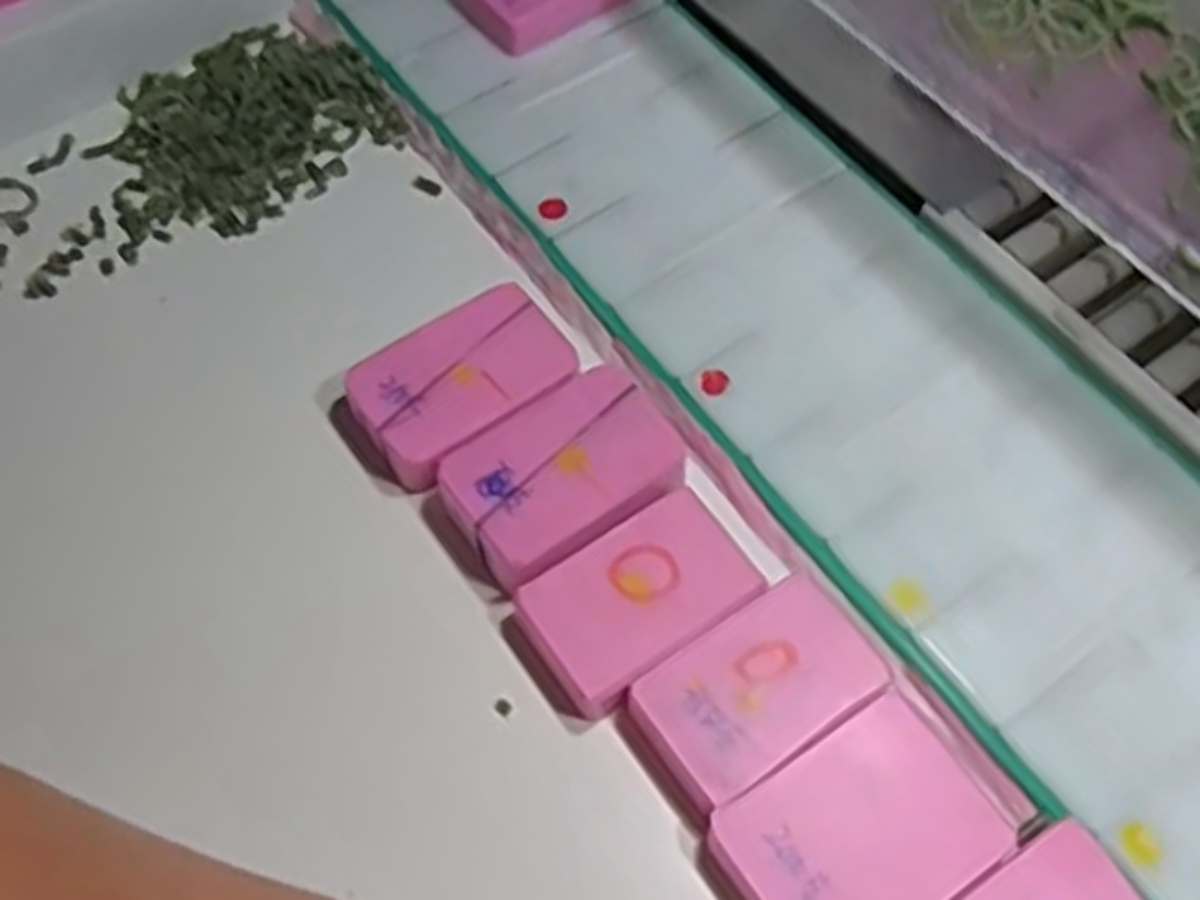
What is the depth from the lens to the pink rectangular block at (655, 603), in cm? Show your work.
Opposite edges: (544, 664), (721, 526)
Physical span parallel to the image plane ≈ 6.9 cm
Span in pixels = √((721 - 544)² + (664 - 526)²) = 224 px
Focal length ≈ 1240 px
Distance = focal length · physical span / span in pixels = 1240 · 6.9 / 224 = 38.2 cm
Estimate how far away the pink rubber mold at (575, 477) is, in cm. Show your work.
Opposite edges: (466, 540), (662, 415)
Physical span parallel to the image plane ≈ 7.5 cm
Span in pixels = √((662 - 466)² + (540 - 415)²) = 232 px
Distance = focal length · physical span / span in pixels = 1240 · 7.5 / 232 = 40.1 cm
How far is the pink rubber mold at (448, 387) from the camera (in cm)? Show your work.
Opposite edges: (372, 443), (542, 311)
Physical span parallel to the image plane ≈ 7.2 cm
Span in pixels = √((542 - 372)² + (443 - 311)²) = 215 px
Distance = focal length · physical span / span in pixels = 1240 · 7.2 / 215 = 41.5 cm
